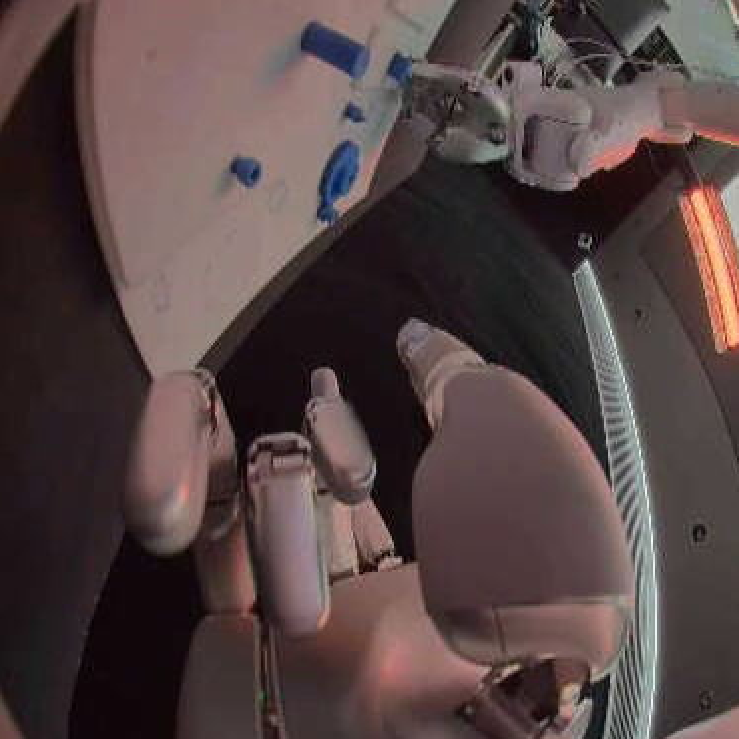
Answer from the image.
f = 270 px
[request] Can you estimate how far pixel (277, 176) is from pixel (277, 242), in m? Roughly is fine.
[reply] 0.07 meters
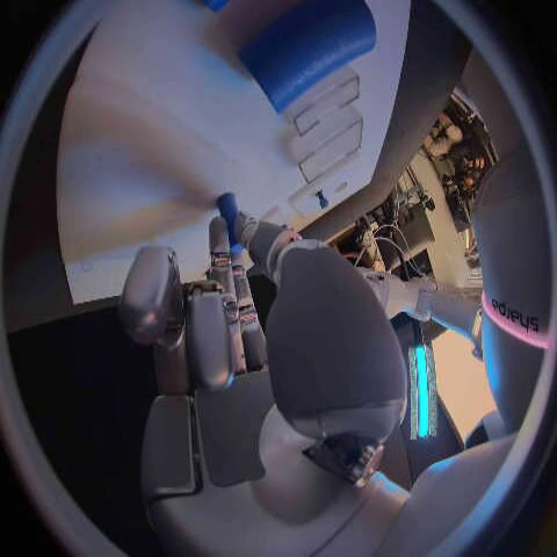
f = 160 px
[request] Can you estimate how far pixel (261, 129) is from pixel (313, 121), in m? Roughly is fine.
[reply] 0.04 meters
